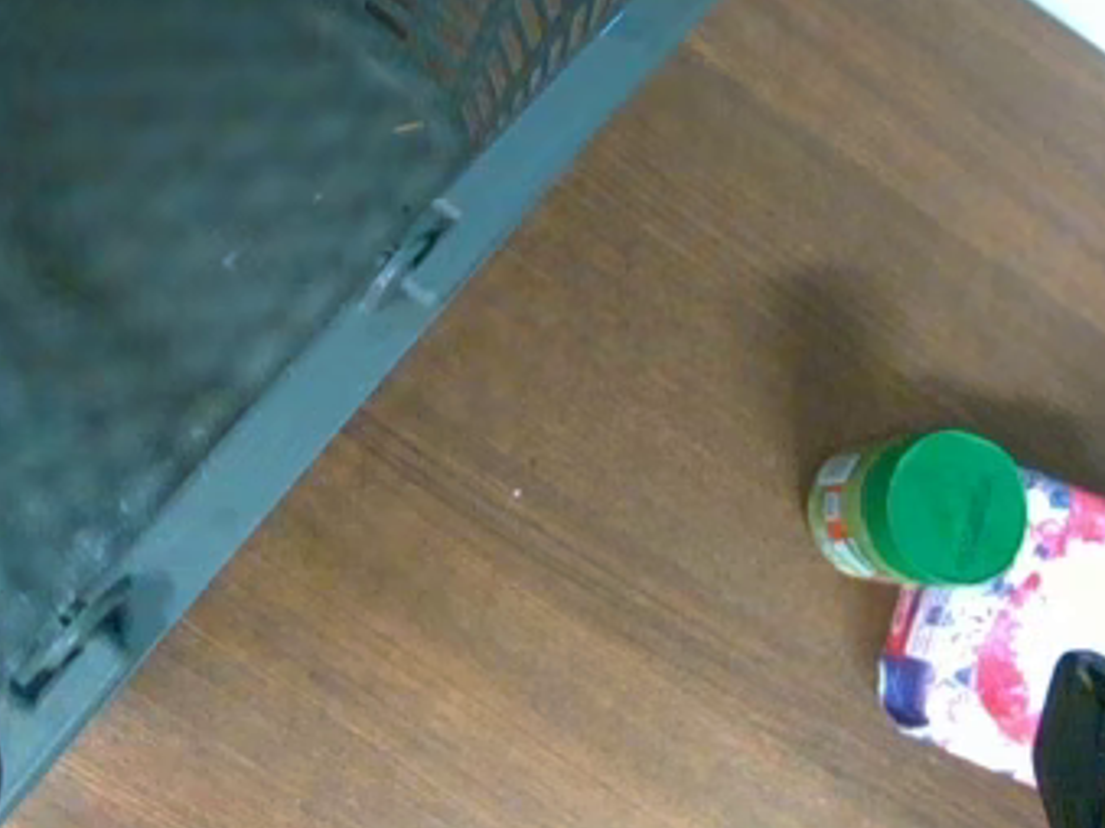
To fit around the green lid, the fingers should spread 2.8 inches.
The grey basket at column 47, row 79 and the green lid at column 946, row 503 are 17.1 inches apart.
